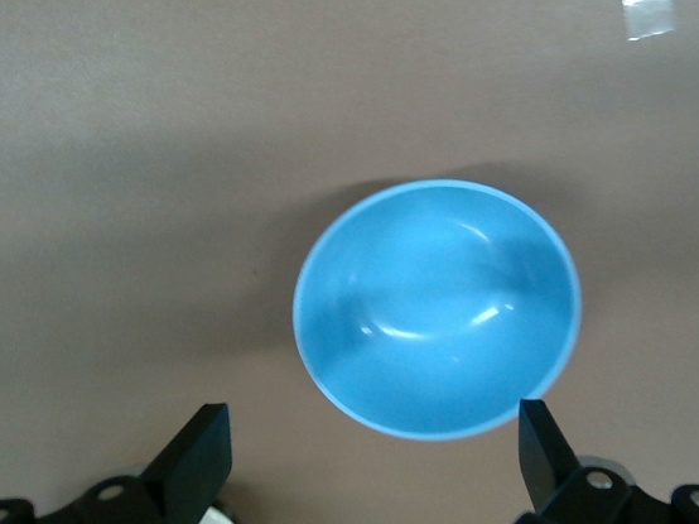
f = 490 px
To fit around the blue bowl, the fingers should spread 13.4 cm.
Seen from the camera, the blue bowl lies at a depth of 27.8 cm.
